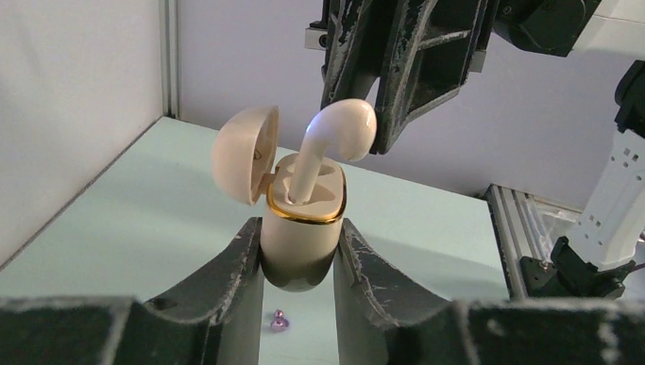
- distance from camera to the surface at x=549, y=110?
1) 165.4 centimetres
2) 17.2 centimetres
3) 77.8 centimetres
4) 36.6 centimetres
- 3
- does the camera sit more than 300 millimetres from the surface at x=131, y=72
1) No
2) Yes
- 2
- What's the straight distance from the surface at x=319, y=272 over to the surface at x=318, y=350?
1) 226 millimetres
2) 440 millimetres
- 2
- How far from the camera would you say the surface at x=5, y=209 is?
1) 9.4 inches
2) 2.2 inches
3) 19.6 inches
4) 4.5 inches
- 3
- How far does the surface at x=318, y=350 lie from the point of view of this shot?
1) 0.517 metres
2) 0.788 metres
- 1
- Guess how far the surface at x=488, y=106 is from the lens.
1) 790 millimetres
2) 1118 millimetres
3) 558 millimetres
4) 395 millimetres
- 1
